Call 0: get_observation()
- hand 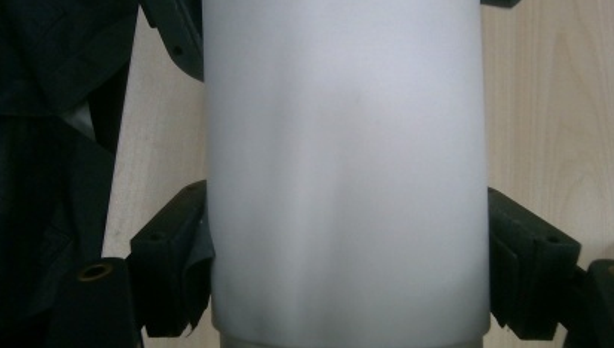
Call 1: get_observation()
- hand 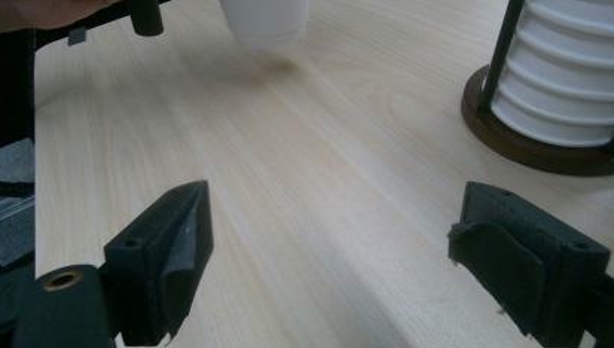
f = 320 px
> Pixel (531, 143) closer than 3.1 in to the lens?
nope
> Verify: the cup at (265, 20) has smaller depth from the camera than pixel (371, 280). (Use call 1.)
nope
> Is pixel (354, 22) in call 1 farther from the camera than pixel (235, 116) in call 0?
yep
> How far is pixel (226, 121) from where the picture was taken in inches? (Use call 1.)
approx. 9.9 in
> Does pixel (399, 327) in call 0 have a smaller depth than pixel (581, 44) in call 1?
yep
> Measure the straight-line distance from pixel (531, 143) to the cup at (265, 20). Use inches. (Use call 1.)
approx. 7.5 in
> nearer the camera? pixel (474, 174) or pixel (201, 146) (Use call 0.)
pixel (474, 174)
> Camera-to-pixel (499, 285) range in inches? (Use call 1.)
approx. 3.1 in
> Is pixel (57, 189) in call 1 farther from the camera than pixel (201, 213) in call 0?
yep
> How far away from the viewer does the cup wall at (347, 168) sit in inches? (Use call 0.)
approx. 2.4 in
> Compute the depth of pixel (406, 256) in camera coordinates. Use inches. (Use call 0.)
approx. 2.4 in
